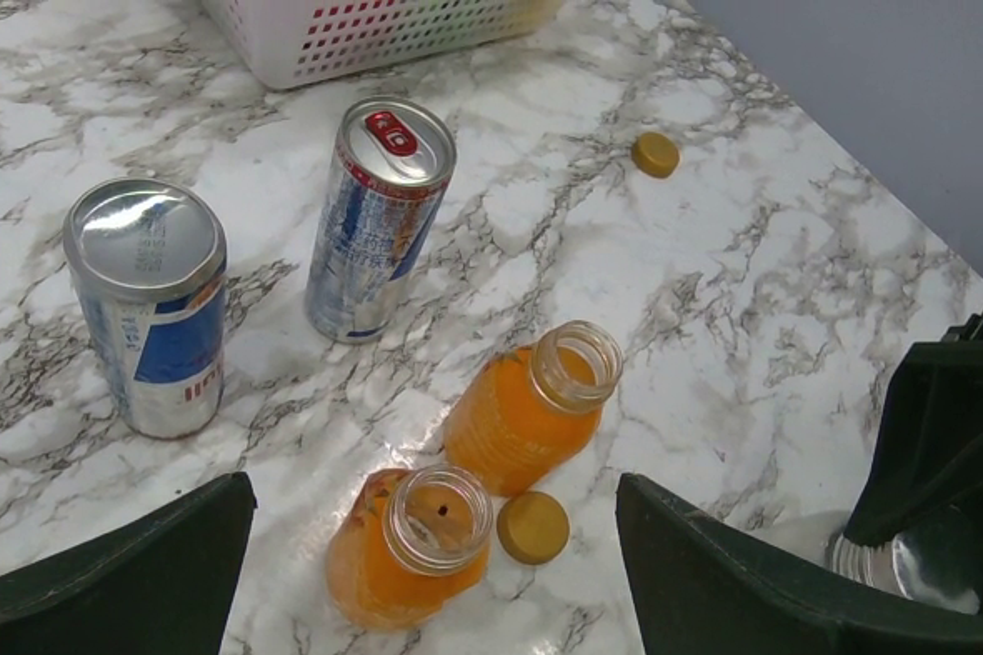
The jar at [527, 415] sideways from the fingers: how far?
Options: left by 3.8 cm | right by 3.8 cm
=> right by 3.8 cm
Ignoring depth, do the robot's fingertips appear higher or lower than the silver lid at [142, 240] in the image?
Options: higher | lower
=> lower
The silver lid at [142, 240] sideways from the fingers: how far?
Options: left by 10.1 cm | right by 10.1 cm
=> left by 10.1 cm
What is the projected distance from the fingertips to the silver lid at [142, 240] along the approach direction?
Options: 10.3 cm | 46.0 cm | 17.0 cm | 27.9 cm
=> 10.3 cm
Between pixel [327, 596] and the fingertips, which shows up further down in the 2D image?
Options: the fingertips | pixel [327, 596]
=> pixel [327, 596]
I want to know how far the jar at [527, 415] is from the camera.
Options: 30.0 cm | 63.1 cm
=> 30.0 cm
